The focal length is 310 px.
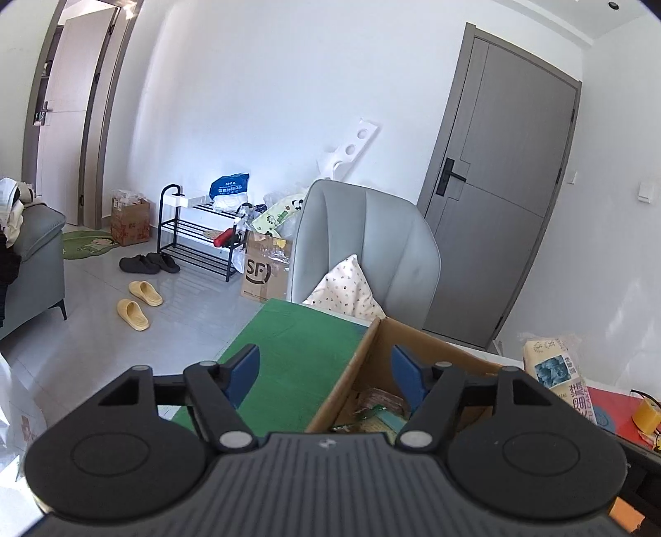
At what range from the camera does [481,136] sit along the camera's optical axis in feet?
4.965

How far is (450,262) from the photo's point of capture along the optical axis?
1.821 m

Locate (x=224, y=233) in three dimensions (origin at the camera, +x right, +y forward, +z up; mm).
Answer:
(-634, 1844, 271)

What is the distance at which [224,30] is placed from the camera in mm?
1532

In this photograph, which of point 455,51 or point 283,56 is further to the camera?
point 283,56

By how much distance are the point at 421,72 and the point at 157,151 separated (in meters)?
1.924

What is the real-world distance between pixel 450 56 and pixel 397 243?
1.408m

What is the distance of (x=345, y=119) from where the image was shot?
1.646m

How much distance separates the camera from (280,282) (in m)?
1.706

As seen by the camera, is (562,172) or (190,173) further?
(190,173)

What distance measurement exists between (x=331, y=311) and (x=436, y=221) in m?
1.287

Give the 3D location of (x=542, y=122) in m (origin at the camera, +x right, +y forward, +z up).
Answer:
(1.344, 1.376, 0.958)

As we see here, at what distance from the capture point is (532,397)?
0.074m

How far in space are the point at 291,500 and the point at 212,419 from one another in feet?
0.107

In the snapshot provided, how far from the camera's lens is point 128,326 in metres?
1.298

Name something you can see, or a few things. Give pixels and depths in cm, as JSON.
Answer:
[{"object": "green mat", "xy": [298, 355], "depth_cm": 36.7}, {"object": "grey chair", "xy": [372, 248], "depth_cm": 88.0}]

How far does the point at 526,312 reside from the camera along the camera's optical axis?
63.65 inches

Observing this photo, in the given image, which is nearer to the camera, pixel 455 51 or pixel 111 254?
pixel 455 51
